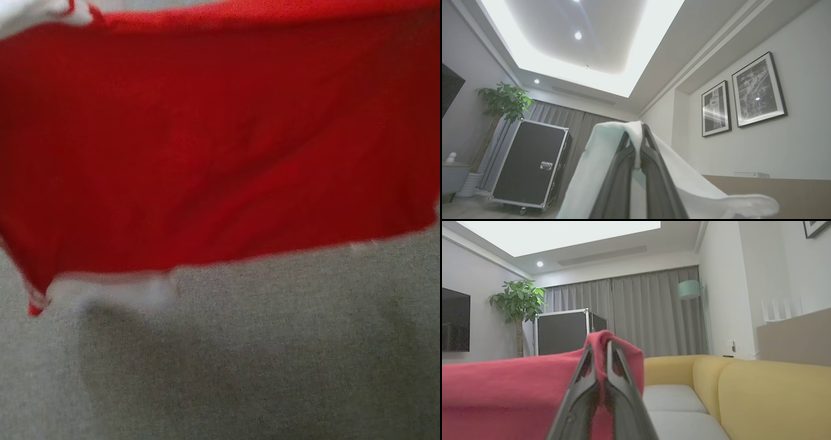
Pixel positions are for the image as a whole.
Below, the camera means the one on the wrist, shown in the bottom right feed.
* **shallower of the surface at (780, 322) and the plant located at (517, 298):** the surface at (780, 322)
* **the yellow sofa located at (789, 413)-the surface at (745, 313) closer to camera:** the yellow sofa located at (789, 413)
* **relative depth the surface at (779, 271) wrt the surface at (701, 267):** -1.77 m
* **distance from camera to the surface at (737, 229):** 1.85 m
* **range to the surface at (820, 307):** 1.42 m
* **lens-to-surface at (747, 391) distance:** 0.98 m
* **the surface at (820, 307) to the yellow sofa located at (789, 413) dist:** 1.06 m
